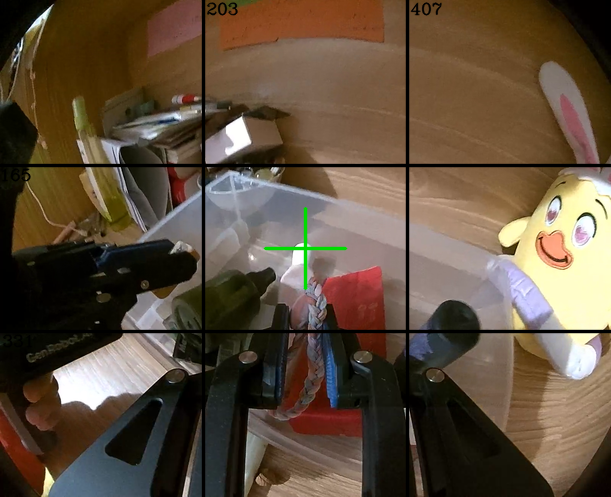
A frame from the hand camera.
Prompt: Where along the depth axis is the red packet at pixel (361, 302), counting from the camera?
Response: That's 0.167 metres.

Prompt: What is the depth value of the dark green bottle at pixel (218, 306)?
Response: 0.143 metres from the camera.

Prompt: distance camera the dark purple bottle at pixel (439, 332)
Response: About 0.082 metres from the camera.

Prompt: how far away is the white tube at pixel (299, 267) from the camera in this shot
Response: The depth is 0.201 metres.

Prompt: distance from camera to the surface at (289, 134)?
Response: About 0.272 metres.

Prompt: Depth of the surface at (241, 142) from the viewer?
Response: Looks like 0.223 metres.

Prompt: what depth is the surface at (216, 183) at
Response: It's about 0.199 metres away.

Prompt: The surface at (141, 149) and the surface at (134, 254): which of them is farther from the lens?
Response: The surface at (141, 149) is further.

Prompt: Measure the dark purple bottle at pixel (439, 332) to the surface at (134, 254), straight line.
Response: Close to 0.159 metres.

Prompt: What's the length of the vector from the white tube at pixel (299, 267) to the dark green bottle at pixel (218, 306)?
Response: Just about 0.081 metres.

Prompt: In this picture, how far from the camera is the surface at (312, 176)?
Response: Roughly 0.297 metres from the viewpoint.

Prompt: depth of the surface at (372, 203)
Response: Depth: 0.285 metres.

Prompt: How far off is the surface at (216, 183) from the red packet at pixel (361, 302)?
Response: Roughly 0.161 metres in a straight line.

